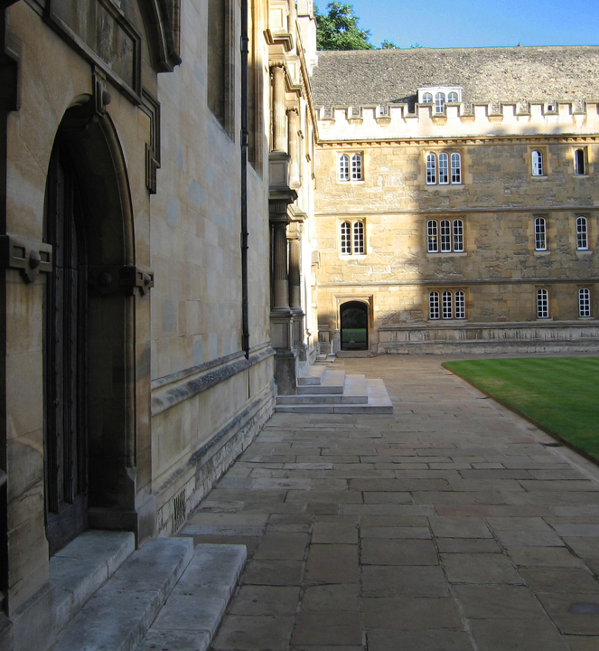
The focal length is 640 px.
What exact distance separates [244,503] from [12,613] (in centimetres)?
368

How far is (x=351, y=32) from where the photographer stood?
43188 mm

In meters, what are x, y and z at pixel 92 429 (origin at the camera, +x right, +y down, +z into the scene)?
(-1.32, 0.67, 4.08)

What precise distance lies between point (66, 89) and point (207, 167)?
3726 mm

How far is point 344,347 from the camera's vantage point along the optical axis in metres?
32.1

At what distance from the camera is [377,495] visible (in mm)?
6340

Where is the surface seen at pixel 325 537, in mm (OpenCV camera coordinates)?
(209, 1690, 5094)

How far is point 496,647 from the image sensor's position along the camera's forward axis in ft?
10.9

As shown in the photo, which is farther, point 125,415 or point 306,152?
point 306,152

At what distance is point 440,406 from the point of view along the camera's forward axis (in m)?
12.7

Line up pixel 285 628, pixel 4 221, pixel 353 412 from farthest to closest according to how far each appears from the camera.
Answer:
pixel 353 412, pixel 285 628, pixel 4 221

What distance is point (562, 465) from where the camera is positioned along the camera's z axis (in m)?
7.57

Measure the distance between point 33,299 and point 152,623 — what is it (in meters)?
1.81

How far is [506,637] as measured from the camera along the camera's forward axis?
11.2ft

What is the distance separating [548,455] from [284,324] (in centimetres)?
603

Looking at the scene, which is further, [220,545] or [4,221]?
[220,545]

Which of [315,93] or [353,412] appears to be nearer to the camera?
[353,412]

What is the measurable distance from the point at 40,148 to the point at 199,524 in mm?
3604

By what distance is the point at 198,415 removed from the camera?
621 cm

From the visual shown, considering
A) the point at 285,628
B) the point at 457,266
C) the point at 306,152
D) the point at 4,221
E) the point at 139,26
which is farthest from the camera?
the point at 457,266

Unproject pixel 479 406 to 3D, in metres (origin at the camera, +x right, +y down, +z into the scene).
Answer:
(3.55, 1.60, 12.62)

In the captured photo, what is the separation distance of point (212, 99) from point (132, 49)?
4210 mm

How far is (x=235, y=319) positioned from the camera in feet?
27.9
